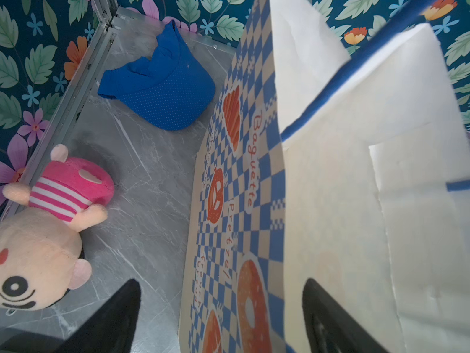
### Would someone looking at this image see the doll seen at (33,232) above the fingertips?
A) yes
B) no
A) yes

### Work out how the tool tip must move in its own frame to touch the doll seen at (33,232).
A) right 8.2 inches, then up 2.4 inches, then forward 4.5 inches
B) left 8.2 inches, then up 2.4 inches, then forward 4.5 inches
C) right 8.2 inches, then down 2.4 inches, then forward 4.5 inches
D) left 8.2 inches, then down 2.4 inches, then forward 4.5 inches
D) left 8.2 inches, then down 2.4 inches, then forward 4.5 inches

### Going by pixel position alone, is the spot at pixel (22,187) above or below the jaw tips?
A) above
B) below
A) above

